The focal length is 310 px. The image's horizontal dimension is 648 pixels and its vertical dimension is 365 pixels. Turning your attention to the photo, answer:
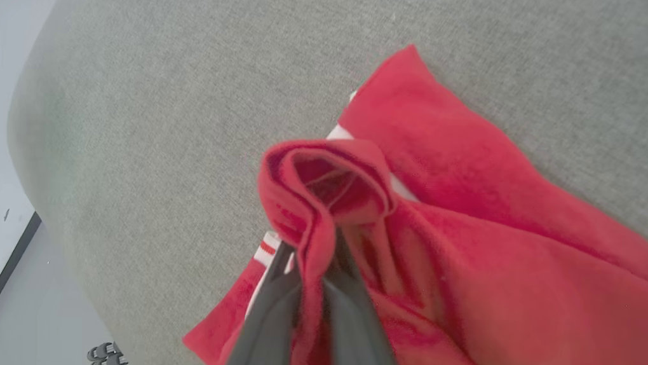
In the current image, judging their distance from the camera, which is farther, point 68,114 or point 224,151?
point 68,114

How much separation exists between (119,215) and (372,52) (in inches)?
8.23

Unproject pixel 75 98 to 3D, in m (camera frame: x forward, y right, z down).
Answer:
(0.257, -0.218, -0.074)

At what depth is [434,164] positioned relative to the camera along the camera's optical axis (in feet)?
0.417

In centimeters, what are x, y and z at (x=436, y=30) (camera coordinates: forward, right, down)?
(15.2, 5.4, -7.3)

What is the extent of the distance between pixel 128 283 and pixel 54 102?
0.638ft

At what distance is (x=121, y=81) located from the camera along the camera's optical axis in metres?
0.236

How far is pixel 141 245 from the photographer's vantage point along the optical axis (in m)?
0.211

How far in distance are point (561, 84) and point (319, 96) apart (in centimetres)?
10.7

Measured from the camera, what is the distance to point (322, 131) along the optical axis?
0.538 ft

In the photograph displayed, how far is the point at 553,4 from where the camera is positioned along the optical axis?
0.448 ft

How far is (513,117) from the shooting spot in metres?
0.133

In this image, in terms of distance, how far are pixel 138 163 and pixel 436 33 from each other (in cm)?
20.8

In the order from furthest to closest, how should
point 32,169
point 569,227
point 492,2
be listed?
point 32,169, point 492,2, point 569,227

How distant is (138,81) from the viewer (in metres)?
0.228

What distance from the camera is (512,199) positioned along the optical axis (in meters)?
0.119

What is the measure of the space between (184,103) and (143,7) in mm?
106

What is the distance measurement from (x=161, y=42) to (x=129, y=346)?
221 millimetres

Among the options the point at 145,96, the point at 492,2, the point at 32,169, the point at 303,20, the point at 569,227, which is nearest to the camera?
the point at 569,227

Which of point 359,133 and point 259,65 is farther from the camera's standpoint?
point 259,65

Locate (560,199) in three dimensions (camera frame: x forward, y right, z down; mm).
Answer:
(116, 85, 6)

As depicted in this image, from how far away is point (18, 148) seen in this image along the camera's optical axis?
297 mm

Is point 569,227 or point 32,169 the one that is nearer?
point 569,227
